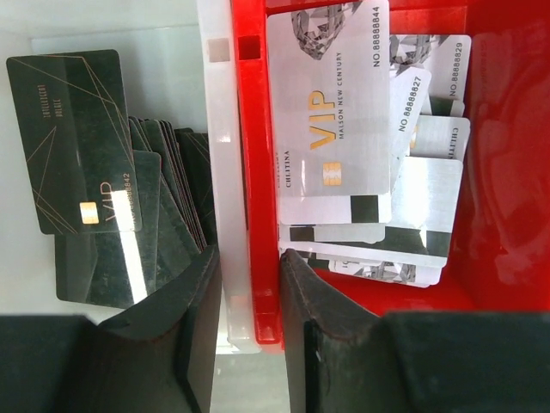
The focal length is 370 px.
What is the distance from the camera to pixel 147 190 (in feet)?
0.592

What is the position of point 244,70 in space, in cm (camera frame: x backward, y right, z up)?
(-11.9, -1.0, 4.3)

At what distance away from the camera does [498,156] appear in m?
0.164

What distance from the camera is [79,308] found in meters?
0.204

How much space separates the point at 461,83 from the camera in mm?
182

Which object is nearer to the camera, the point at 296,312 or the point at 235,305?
the point at 296,312

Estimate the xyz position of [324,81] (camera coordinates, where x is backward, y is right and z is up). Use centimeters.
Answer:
(-16.8, 2.2, 5.6)

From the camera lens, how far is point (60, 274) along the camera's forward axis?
0.611ft

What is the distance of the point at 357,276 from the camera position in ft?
0.639

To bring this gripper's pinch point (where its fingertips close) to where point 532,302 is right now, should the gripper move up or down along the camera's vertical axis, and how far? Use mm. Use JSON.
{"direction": "down", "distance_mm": 19}

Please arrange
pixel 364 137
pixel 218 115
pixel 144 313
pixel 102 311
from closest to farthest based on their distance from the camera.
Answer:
pixel 144 313
pixel 218 115
pixel 364 137
pixel 102 311

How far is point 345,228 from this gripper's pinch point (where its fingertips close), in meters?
0.057

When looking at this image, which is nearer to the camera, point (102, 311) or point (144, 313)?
point (144, 313)

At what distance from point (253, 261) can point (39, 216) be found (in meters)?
0.119

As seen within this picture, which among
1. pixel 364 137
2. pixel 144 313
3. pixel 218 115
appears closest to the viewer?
pixel 144 313

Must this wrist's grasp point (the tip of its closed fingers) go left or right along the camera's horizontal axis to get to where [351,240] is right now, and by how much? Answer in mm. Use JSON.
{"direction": "right", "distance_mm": 48}

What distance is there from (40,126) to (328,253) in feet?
0.495

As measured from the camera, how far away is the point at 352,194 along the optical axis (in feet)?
0.580

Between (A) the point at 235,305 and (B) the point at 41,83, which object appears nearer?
(A) the point at 235,305

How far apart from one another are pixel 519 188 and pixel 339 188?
72mm

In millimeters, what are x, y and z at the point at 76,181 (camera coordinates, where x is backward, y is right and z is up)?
(-175, -97, 12)

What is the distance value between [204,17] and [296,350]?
0.101m

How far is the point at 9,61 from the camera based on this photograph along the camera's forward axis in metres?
0.160

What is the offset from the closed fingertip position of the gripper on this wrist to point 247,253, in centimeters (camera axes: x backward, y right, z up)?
(1.6, 0.0, 0.3)

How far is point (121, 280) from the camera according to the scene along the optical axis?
0.188 m

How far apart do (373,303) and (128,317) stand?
0.134 meters

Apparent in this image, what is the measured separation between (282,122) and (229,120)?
52mm
